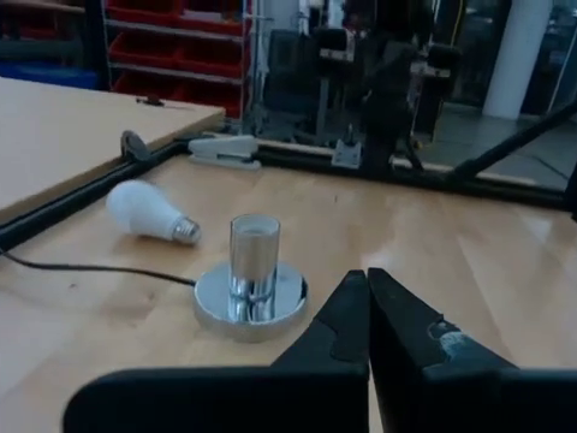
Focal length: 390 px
[INFO] grip width for the lightbulb at (148,211) (centimeters): 5.7
[INFO] farther from viewpoint the socket at (253,282) vs the lightbulb at (148,211): lightbulb
[INFO] longest extent of the lightbulb at (148,211) (centimeters): 9.5
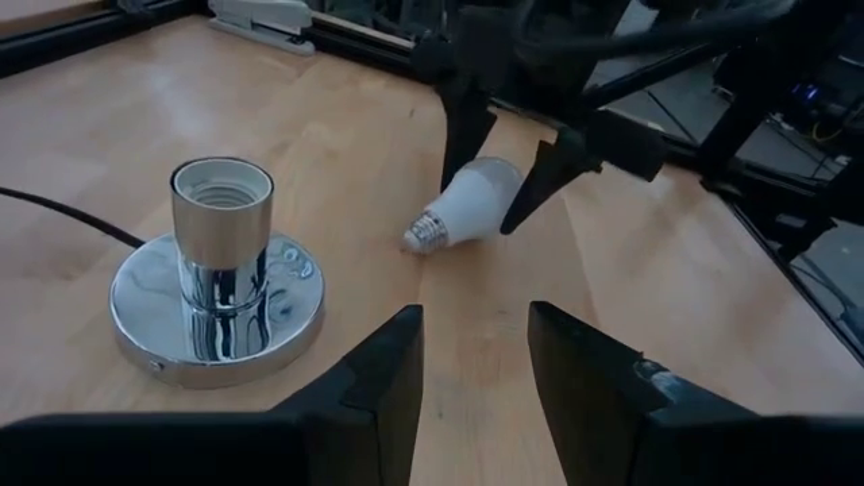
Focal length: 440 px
[INFO] grip width for the white frosted lightbulb at (462,200) (centimeters): 4.6
[INFO] farther from viewpoint the silver socket at (219,257) vs the white frosted lightbulb at (462,200): white frosted lightbulb
[INFO] longest extent of the white frosted lightbulb at (462,200) (centimeters): 8.4
